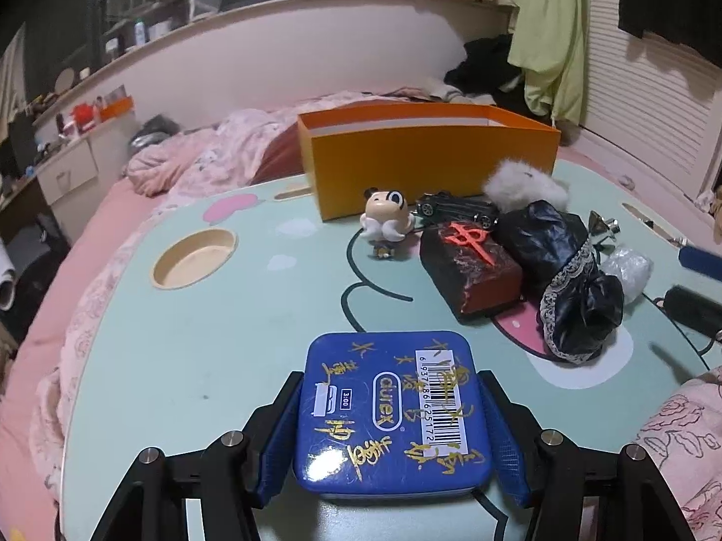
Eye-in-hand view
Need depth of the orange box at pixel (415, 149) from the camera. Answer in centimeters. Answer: 20.5 cm
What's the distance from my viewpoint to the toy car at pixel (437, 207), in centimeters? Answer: 19.6 cm
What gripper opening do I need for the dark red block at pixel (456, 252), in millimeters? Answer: 40 mm
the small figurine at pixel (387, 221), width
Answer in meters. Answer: 0.033 m
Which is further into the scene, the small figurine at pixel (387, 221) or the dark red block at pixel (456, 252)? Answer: the small figurine
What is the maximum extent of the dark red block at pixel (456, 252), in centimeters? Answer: 5.7 cm
